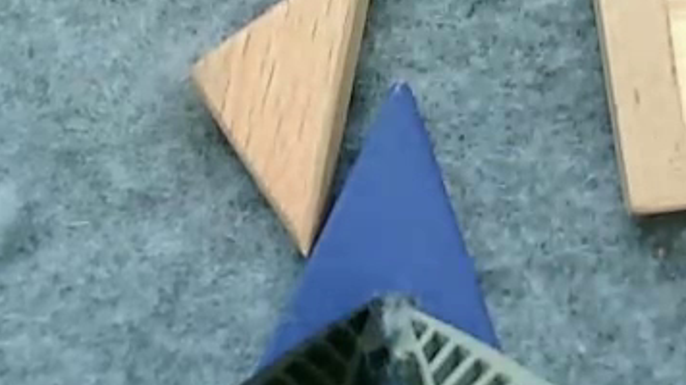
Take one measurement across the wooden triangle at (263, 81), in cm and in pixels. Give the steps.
Physical size ≈ 2.4 cm
Edges: (195, 67), (349, 100)
Size in the image = sqrt((349 - 195)^2 + (100 - 67)^2) = 157 px
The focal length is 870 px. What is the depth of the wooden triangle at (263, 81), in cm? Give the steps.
Distance from the camera = focal length * physical size / size in the image = 870 * 2.4 / 157 = 13.3 cm
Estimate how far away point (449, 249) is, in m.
0.129
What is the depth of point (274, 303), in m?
0.139
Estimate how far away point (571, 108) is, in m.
0.135
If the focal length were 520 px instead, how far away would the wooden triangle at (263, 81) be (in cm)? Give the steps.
Distance from the camera = focal length * physical size / size in the image = 520 * 2.4 / 157 = 7.9 cm
